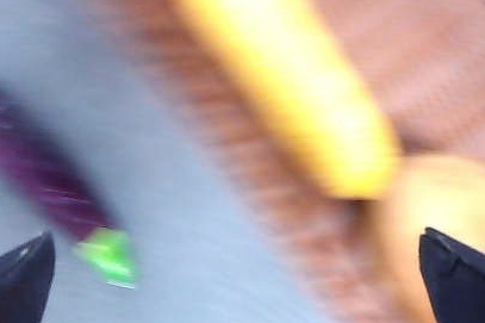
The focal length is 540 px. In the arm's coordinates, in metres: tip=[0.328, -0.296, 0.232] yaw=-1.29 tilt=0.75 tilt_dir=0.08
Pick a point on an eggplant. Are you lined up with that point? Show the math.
Eggplant: at (10, 151)
Spot straight below the gripper: (178, 309)
Gap right in the image ≈ -0.100 m
Gap up in the image ≈ 0.081 m
Image right, in the arm's axes = (cos(yaw), sin(yaw)) = (cos(-1.29), sin(-1.29)) = (0.277, -0.961)
Image up, in the arm's axes = (-sin(yaw), cos(yaw)) = (0.961, 0.277)
Move = gap right × image right + gap up × image up = -0.100 × (0.277, -0.961) + 0.081 × (0.961, 0.277) = (0.050, 0.119) m
Goal = tip + move = (0.328, -0.296) + (0.050, 0.119) = (0.378, -0.177) m
Length of the move = √(0.050² + 0.119²) = 0.129 m
Lined up (within 0.02 m)? 0.129 ≥ 0.02, so no
